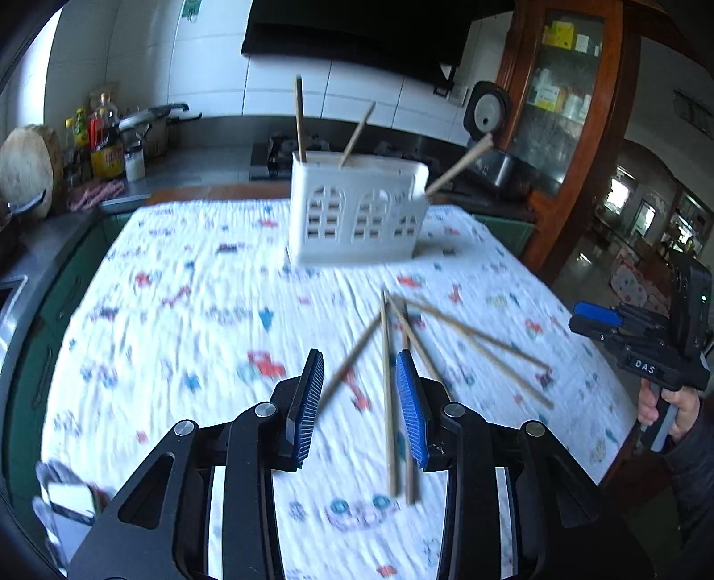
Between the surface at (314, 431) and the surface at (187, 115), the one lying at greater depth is the surface at (187, 115).
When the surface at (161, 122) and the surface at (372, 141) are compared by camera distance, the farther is the surface at (372, 141).
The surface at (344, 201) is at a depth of 322 millimetres.
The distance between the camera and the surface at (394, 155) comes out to 925 millimetres.
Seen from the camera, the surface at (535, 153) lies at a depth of 1019 millimetres.
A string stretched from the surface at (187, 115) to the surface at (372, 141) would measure 812 millimetres.
